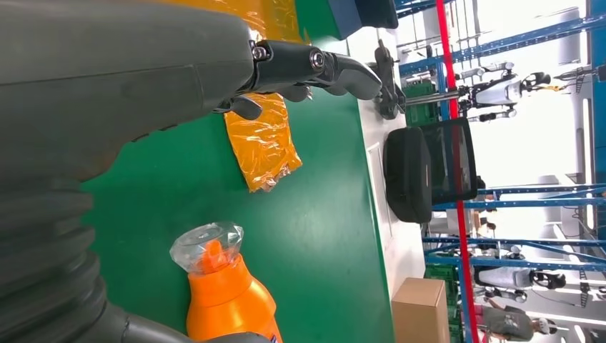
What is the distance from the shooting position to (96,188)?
0.212m
